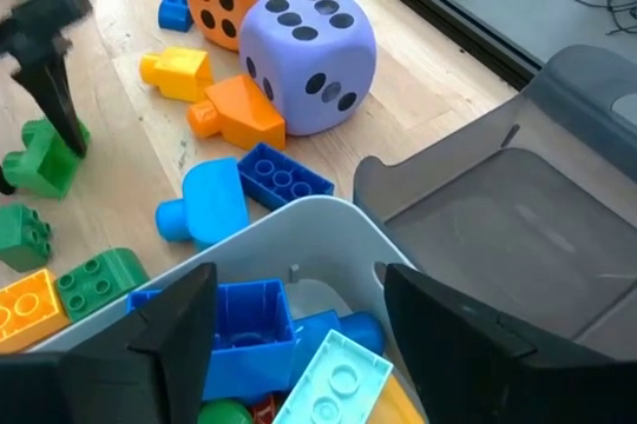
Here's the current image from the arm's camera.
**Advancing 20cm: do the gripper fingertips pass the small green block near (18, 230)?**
yes

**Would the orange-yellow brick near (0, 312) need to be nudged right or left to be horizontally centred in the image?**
right

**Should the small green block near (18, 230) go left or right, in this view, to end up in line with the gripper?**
right

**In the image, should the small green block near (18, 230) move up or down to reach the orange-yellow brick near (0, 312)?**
down

